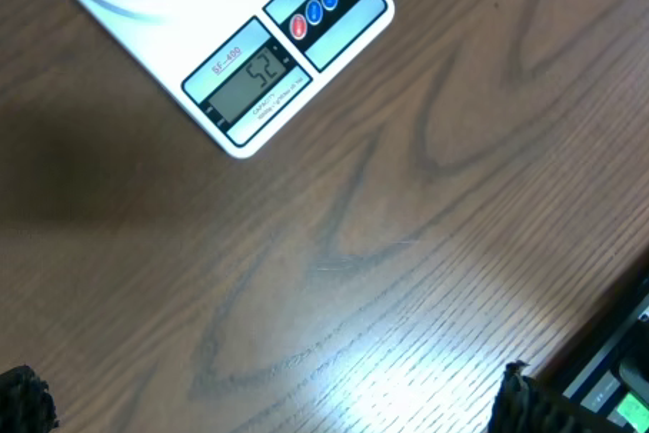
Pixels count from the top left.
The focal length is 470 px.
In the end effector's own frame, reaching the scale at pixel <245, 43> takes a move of 0.019 m left, 0.054 m up and 0.250 m forward.
